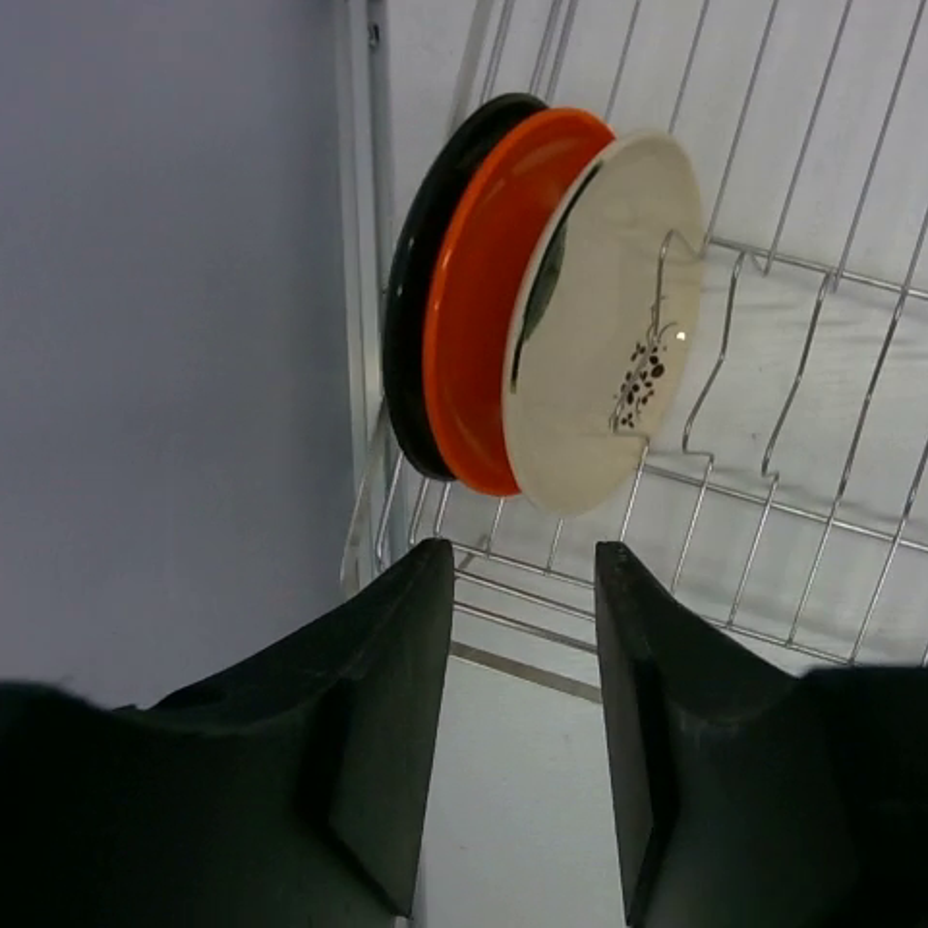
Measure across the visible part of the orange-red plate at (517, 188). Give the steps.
Actual size ~ 12.5 cm
Opposite edges: (451, 471), (548, 111)
Size in the image = sqrt((548 - 451)**2 + (471 - 111)**2) = 373 px
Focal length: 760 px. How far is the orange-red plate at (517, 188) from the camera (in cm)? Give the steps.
Depth = focal length * actual size / size in the image = 760 * 12.5 / 373 = 25.5 cm
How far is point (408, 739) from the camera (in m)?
0.109
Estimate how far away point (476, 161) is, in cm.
23.6
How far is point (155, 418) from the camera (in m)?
0.269
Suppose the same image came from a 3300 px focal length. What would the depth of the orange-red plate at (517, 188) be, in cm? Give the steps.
Depth = focal length * actual size / size in the image = 3300 * 12.5 / 373 = 110.6 cm
